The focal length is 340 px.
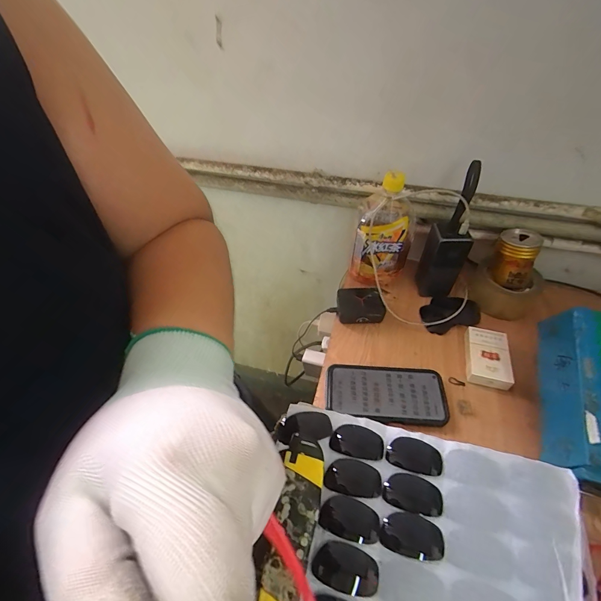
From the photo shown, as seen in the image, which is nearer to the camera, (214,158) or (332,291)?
(214,158)

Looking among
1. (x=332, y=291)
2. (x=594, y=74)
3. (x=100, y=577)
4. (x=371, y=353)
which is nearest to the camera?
(x=100, y=577)

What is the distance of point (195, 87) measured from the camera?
54.0 centimetres

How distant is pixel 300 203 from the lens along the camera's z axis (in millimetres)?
663

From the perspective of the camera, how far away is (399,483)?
35.0cm

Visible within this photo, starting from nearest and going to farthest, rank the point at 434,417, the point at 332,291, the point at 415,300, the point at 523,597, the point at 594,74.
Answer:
the point at 523,597, the point at 594,74, the point at 434,417, the point at 415,300, the point at 332,291

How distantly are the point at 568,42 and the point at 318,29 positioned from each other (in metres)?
0.290

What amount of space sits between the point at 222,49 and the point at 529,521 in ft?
2.233

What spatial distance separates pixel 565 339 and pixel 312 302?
533 millimetres

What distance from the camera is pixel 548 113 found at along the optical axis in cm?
38.4

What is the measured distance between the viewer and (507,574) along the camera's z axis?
0.949ft

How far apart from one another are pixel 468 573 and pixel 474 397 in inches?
9.64

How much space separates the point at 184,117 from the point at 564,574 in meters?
0.742

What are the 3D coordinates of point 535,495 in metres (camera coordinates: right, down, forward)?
(0.223, 0.186, 0.324)

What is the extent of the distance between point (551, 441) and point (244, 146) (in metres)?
0.607

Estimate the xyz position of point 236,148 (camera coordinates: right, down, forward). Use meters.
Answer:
(-0.111, -0.263, 0.589)

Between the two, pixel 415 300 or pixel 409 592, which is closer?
pixel 409 592

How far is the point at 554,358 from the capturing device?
1.388 feet

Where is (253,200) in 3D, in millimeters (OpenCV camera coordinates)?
(-99, -210, 716)

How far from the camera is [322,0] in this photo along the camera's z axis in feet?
1.334

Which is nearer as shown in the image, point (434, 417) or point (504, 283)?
point (434, 417)

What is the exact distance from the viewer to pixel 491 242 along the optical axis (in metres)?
0.606

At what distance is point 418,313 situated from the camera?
59.7 centimetres
